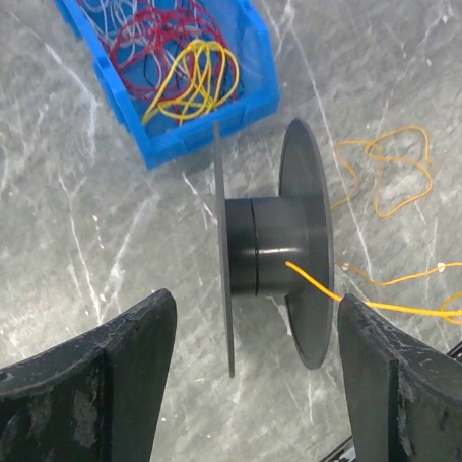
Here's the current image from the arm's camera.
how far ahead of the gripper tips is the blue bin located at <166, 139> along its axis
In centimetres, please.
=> ~26.3 centimetres.
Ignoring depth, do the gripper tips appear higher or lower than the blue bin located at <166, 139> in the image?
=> Lower.
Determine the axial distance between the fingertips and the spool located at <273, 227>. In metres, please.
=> ~0.137 metres.
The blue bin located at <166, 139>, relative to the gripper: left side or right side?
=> Left.
